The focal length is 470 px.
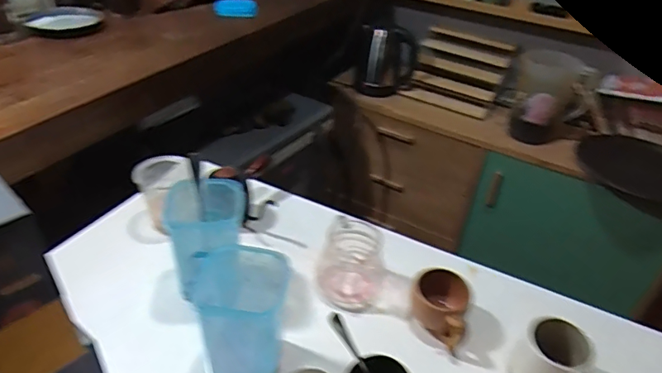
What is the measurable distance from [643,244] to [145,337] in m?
1.255

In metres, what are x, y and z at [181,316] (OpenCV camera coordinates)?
(-0.207, 0.179, 0.657)

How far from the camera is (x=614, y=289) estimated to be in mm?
1344

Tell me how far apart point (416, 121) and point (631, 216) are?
64.6 centimetres

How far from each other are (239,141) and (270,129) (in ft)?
0.321

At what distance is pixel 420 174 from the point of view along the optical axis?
158.8 centimetres

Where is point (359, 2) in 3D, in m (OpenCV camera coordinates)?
(0.088, -0.556, 1.439)

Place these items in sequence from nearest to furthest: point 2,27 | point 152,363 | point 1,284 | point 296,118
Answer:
point 1,284 < point 152,363 < point 2,27 < point 296,118

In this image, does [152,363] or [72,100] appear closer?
[152,363]

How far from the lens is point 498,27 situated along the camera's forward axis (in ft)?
5.065

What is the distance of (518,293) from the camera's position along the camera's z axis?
72.2 centimetres

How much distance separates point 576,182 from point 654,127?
0.302 metres

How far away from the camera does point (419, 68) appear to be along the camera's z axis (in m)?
1.584

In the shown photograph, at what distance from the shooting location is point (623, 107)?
1385 millimetres

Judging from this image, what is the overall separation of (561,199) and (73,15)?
51.62 inches

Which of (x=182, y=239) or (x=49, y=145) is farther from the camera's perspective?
(x=49, y=145)

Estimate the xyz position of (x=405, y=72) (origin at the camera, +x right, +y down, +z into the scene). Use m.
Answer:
(0.245, -0.376, 1.563)

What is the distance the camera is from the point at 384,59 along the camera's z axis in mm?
1523

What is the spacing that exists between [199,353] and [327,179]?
945 millimetres

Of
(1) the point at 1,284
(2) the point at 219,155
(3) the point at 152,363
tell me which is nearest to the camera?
(1) the point at 1,284

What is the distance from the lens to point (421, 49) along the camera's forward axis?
1.604 meters

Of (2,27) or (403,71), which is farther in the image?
(403,71)

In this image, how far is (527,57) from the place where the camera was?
129.9 centimetres
